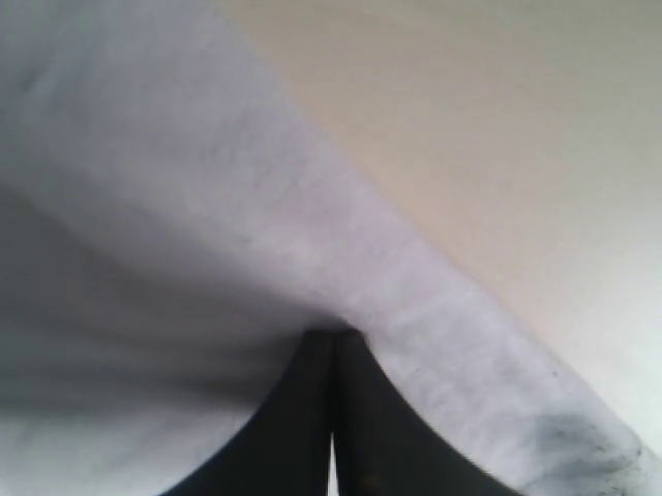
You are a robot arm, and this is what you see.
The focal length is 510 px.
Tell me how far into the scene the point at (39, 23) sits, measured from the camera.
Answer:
Approximately 8.2 cm.
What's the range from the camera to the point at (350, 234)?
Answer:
Approximately 10.1 cm.
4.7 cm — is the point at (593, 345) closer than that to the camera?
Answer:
No.
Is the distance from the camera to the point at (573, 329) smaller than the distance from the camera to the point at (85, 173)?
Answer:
No.
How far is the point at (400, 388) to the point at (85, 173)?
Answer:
Approximately 7.9 cm.
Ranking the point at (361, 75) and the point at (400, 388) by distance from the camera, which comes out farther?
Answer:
The point at (400, 388).
